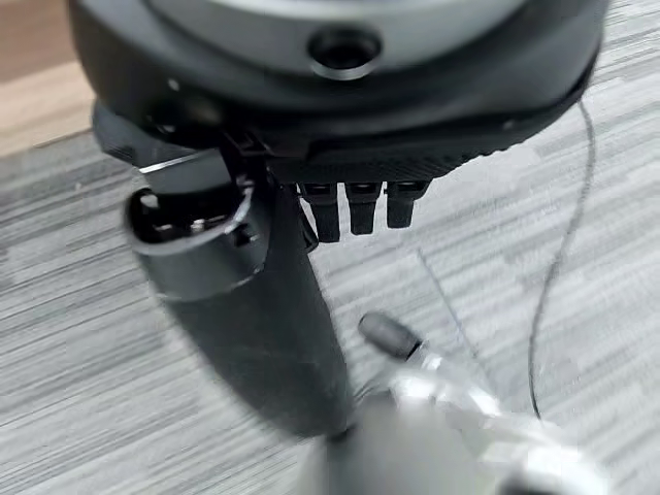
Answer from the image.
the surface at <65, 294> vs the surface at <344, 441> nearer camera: surface at <344, 441>
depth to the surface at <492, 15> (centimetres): 4.3
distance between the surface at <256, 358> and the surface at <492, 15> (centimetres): 8.9
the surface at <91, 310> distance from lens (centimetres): 55.1
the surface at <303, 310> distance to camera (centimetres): 9.0
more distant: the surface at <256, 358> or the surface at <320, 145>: surface at <256, 358>
